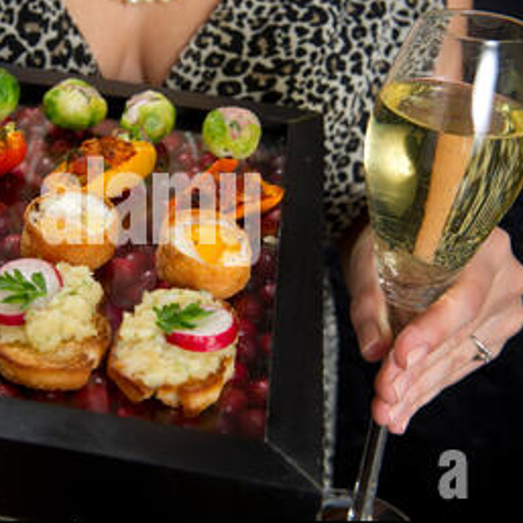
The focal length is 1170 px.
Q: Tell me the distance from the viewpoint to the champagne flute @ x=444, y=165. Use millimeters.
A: 470 millimeters
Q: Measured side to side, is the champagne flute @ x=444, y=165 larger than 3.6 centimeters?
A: Yes
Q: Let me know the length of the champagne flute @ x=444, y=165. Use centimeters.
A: 21.3 centimeters
